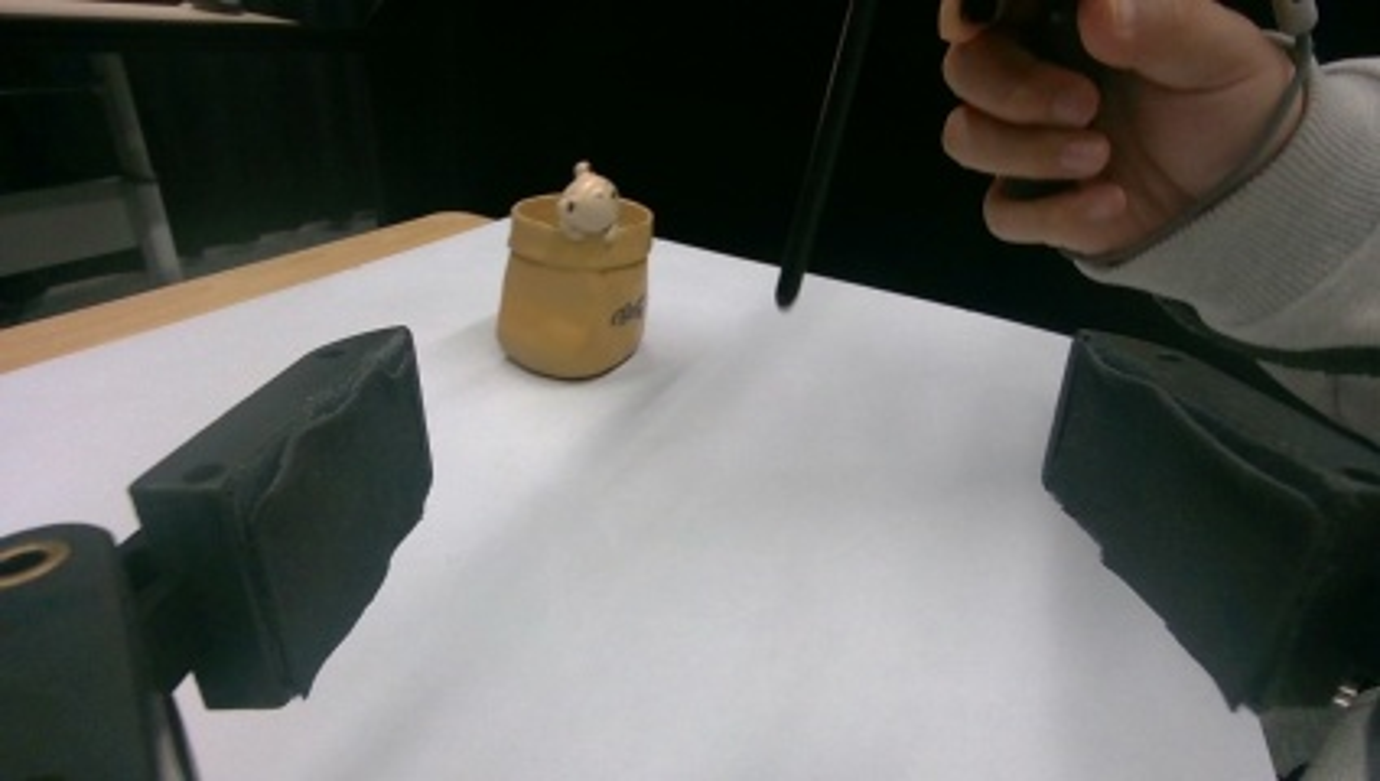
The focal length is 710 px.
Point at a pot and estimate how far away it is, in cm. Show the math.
Location: (574, 284)
Opposite edges: (563, 379), (590, 170)
Size in pixels = sqrt((590 - 563)**2 + (379 - 170)**2) = 211 px
Physical size ~ 10.4 cm
Depth = focal length * physical size / size in pixels = 710 * 10.4 / 211 = 35.0 cm
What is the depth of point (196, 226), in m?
2.066
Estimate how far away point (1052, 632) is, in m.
0.245
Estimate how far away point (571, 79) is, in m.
1.096
